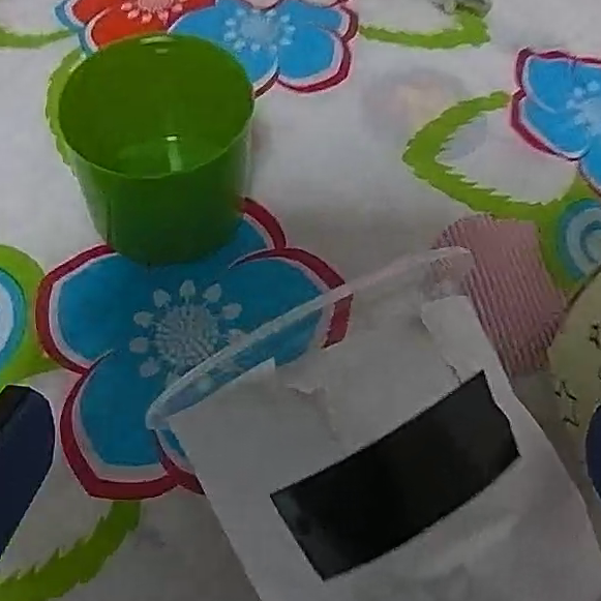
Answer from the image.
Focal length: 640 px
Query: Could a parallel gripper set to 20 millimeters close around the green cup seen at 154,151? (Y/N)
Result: N
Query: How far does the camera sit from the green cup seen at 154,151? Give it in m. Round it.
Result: 0.19 meters
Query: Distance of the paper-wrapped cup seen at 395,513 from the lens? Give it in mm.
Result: 94 millimeters
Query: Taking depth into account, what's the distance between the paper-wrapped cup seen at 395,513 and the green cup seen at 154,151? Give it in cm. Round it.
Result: 14 centimeters
